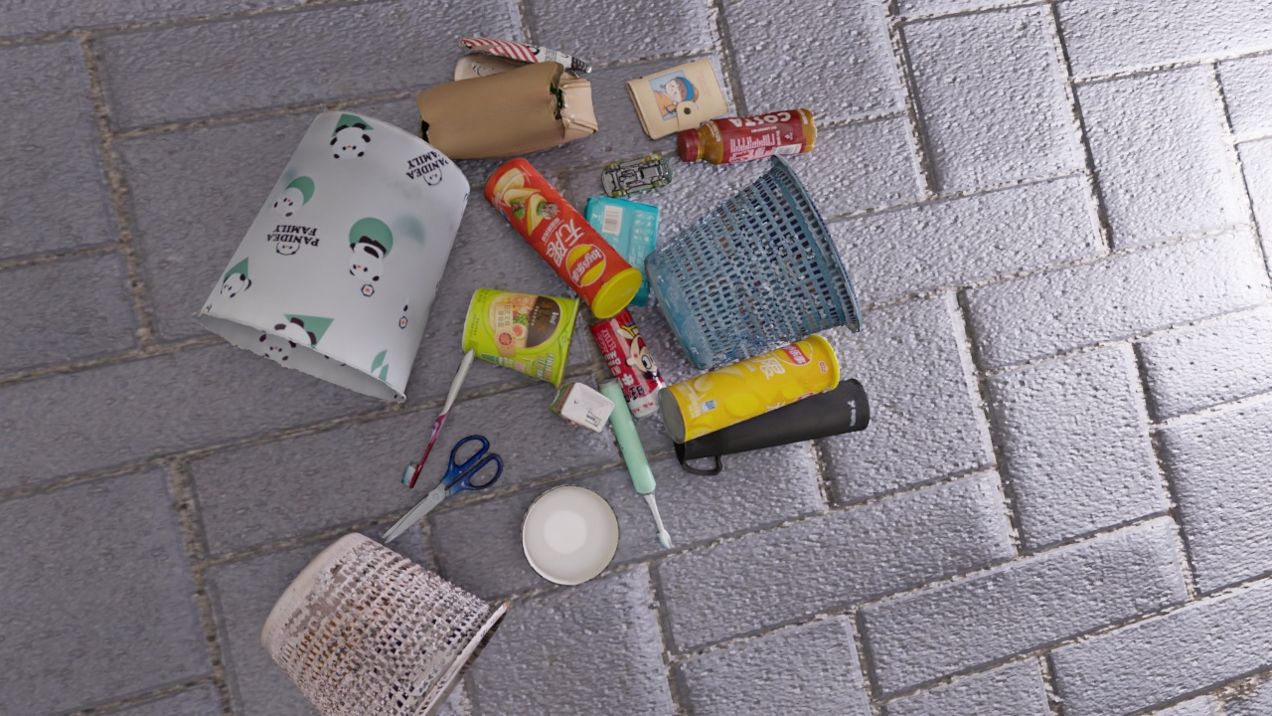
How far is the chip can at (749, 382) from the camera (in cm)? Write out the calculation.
Opposite edges: (662, 419), (837, 357)
True size parallel to the image plane: about 22.1 cm
Apparent size = sqrt((837 - 662)^2 + (419 - 357)^2) = 186 px
Focal length: about 910 px
Depth = focal length * true size / apparent size = 910 * 22.1 / 186 = 108.1 cm
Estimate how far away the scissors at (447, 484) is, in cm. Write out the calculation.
Opposite edges: (382, 536), (503, 467)
True size parallel to the image plane: about 16.1 cm
Apparent size = sqrt((503 - 382)^2 + (536 - 467)^2) = 139 px
Depth = focal length * true size / apparent size = 910 * 16.1 / 139 = 105.4 cm
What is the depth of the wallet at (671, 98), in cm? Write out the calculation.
Opposite edges: (637, 113), (720, 85)
True size parallel to the image plane: about 11.3 cm
Apparent size = sqrt((720 - 637)^2 + (113 - 85)^2) = 88 px
Depth = focal length * true size / apparent size = 910 * 11.3 / 88 = 116.9 cm
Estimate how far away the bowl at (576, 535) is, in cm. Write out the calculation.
Opposite edges: (568, 485), (568, 585)
True size parallel to the image plane: about 11.9 cm
Apparent size = 585 - 485 = 100 px
Depth = focal length * true size / apparent size = 910 * 11.9 / 100 = 108.3 cm
